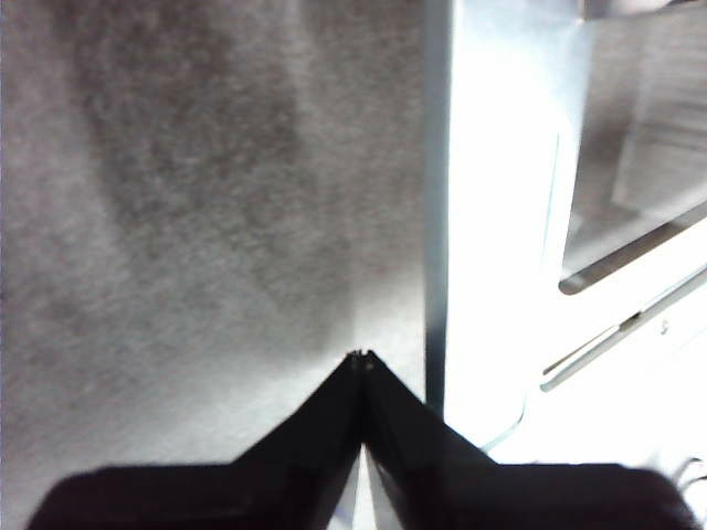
Not the pixel distance, the real one: how far is the point at 682,49 from the point at 422,73, in mm? Number only.
108

Not the pixel distance, the real one: how far is the point at 556,369 from the point at 599,125, in mm? Number only.
86

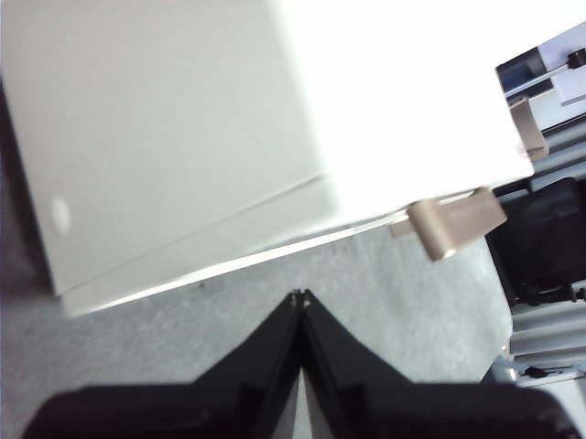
Not the pixel distance, the real one: how far is the point at 157,337 from the point at 182,413, in mm? Number only.
240

Not the pixel distance, the real one: how far is the point at 433,374 from the point at 293,228, in mm? Number only.
511

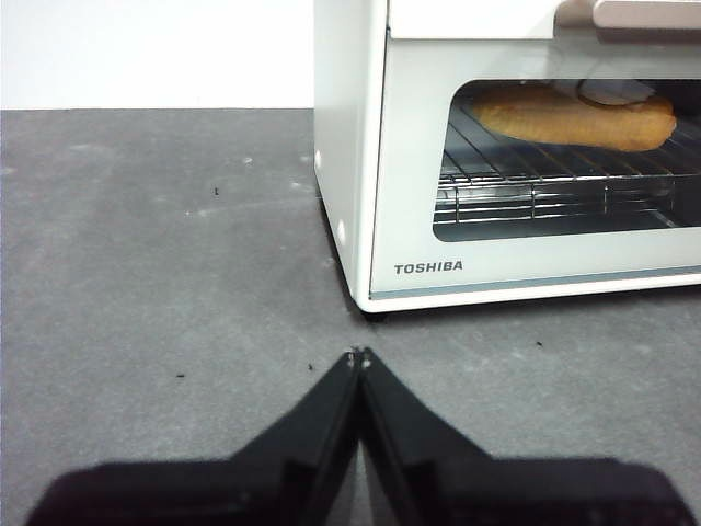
Not the pixel distance, the real one: how far is the point at 382,309 from the point at 288,145, in mm? Number only.
336

Not the pixel distance, the real one: how far is the point at 387,111 from the point at 516,364, in mm? Number only.
164

